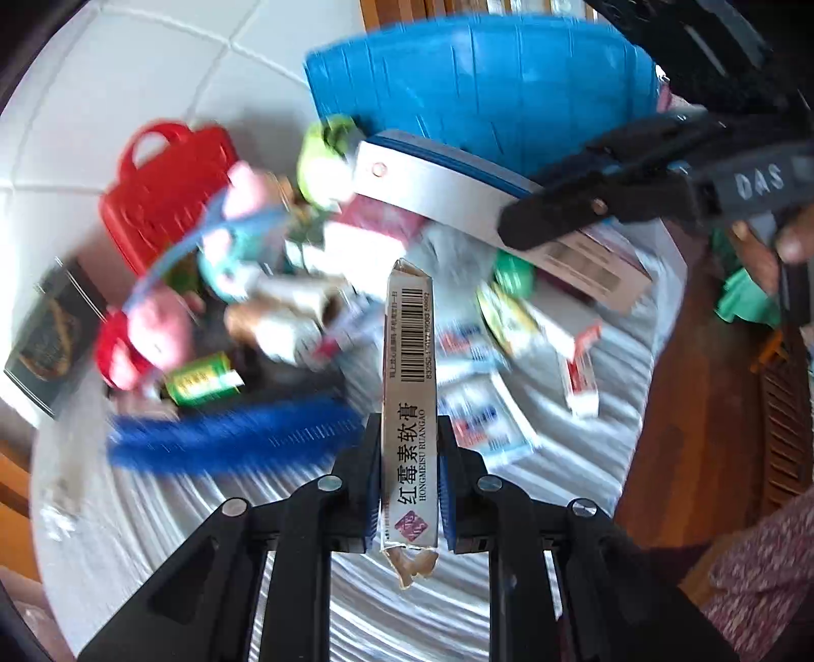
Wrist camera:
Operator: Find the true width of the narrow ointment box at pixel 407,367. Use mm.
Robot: 20 mm
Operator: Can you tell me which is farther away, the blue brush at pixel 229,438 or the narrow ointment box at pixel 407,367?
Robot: the blue brush
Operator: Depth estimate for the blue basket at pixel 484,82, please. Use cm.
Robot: 25.7 cm
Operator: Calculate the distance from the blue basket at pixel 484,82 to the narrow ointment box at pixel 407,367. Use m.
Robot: 0.352 m
